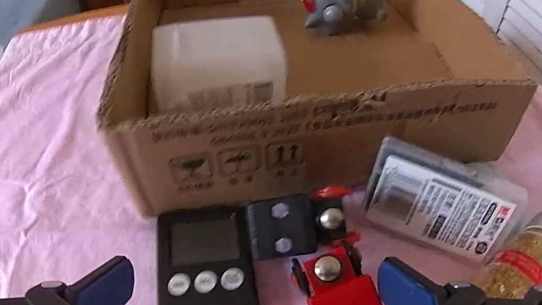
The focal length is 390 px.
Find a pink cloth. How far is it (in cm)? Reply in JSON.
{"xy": [33, 205], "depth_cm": 23.4}
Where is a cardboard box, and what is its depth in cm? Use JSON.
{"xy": [458, 111], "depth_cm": 19.5}
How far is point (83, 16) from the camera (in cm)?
39.6
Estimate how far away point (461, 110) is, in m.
0.194
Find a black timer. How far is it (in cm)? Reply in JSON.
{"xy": [206, 271], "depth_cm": 19.9}
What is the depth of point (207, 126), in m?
0.176
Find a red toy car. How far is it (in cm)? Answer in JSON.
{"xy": [342, 297], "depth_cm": 14.7}
